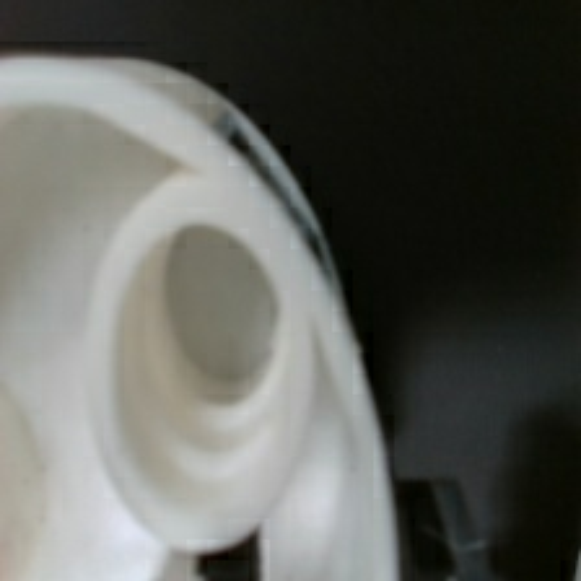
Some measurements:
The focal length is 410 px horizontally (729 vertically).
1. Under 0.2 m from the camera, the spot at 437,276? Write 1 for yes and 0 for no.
1
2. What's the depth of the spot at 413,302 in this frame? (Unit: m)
0.094
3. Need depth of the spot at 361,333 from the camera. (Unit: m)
0.094
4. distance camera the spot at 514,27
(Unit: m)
0.085
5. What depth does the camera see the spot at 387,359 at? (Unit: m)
0.095
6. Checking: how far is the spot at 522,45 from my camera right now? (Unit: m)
0.086
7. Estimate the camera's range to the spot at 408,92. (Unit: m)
0.086
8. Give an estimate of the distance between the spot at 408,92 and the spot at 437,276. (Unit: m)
0.024
